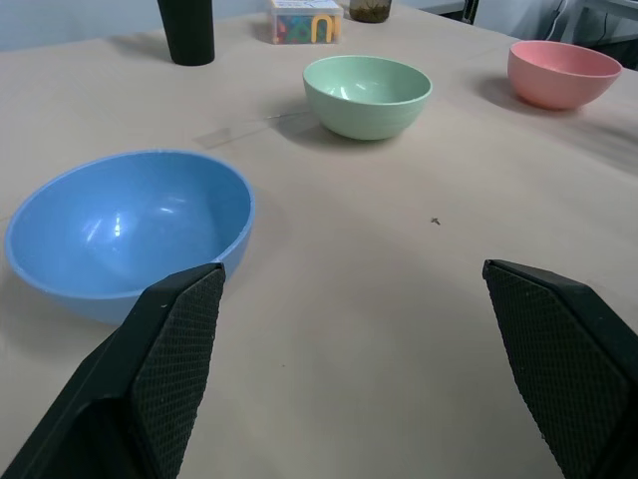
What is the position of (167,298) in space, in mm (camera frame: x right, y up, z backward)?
(-28, -10, -73)

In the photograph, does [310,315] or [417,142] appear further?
[417,142]

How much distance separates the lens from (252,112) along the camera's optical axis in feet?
1.493

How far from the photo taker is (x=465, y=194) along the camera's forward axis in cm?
35.3

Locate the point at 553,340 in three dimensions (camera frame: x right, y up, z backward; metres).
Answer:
(0.043, -0.018, -0.074)

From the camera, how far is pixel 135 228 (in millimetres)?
277

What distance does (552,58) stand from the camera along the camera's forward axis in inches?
21.49

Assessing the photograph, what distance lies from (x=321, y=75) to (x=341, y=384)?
1.136ft

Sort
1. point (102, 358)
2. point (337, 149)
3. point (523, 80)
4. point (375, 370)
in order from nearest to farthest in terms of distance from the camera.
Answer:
point (102, 358) < point (375, 370) < point (337, 149) < point (523, 80)

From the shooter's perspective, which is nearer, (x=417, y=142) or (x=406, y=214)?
(x=406, y=214)

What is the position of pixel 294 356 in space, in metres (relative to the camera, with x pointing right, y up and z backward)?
(-0.015, -0.064, -0.225)

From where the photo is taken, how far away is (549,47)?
54.3cm

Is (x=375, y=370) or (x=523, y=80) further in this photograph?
(x=523, y=80)

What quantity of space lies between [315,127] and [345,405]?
309mm

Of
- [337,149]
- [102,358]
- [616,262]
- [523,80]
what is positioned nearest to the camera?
[102,358]

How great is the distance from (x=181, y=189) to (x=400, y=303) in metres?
0.174

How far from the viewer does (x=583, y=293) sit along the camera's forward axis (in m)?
0.073

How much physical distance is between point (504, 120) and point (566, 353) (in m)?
0.468

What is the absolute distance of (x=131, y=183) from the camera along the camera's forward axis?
280 millimetres

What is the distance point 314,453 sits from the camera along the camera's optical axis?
187 millimetres

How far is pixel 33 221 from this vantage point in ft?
0.742

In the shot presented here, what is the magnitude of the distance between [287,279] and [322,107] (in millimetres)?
190

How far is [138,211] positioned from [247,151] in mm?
141
